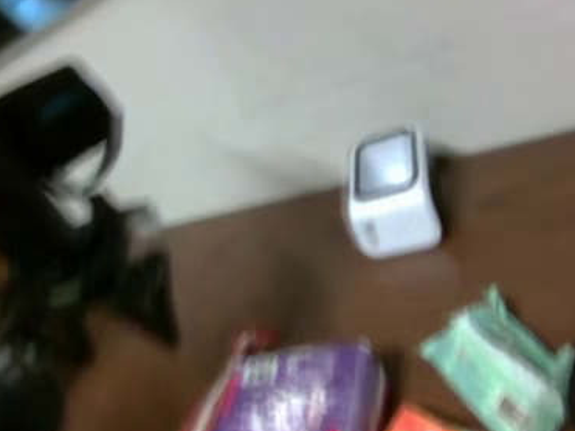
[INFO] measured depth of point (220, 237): 769 millimeters
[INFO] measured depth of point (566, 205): 464 millimeters
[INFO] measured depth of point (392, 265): 523 millimeters
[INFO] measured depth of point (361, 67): 587 millimeters
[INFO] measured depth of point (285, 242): 667 millimeters
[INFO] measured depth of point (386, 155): 544 millimeters
